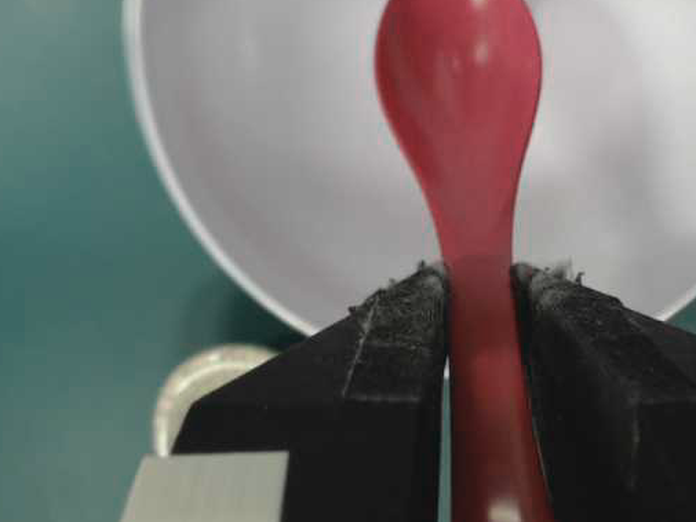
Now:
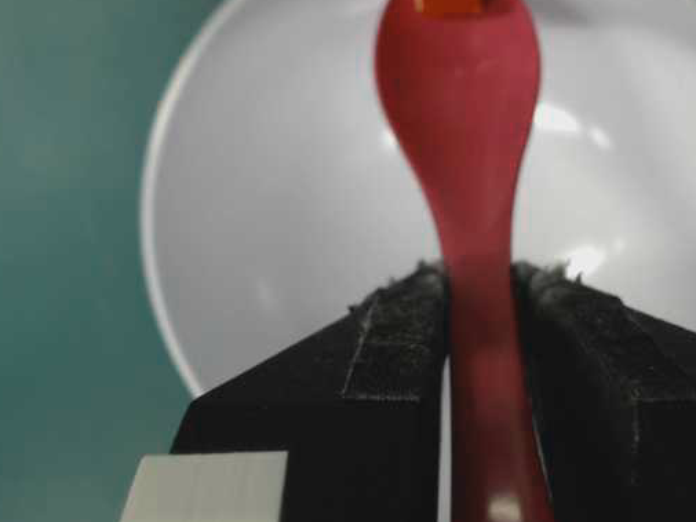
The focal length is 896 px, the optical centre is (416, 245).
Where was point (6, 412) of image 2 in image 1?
[1, 263]
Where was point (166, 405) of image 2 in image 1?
[165, 255]
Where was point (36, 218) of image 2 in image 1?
[29, 56]
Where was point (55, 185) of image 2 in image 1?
[49, 20]
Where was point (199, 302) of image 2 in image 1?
[196, 114]
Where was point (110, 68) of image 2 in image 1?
out of view
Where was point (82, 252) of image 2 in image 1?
[77, 93]
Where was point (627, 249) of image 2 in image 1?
[647, 76]
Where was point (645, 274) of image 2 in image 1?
[666, 100]
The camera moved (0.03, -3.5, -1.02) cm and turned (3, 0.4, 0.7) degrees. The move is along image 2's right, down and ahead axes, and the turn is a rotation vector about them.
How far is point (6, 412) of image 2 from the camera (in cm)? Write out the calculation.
Match in image 1: (1, 263)
Lens distortion: small
Corrected for the turn = (1, 263) rotated by (-3, -0.4, -0.7) degrees = (-7, 315)
Shift in y = 315 - 412 = -97 px
Pixels from centre = 315 - 245 = 70 px
Depth = (focal length * move down - pixels from centre * move ahead) / shift = (896 * (-3.5) - 70 * (-1.02)) / (-97) = (-3136 - (-71.4)) / (-97) = -3064.6 / (-97) = 31.6 cm
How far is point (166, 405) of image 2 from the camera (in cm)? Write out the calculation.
Match in image 1: (165, 255)
Lens distortion: small
Corrected for the turn = (165, 255) rotated by (-3, -0.4, -0.7) degrees = (158, 305)
Shift in y = 305 - 405 = -100 px
Pixels from centre = 305 - 245 = 60 px
Depth = (focal length * move down - pixels from centre * move ahead) / shift = (896 * (-3.5) - 60 * (-1.02)) / (-100) = (-3136 - (-61.2)) / (-100) = -3074.8 / (-100) = 30.7 cm
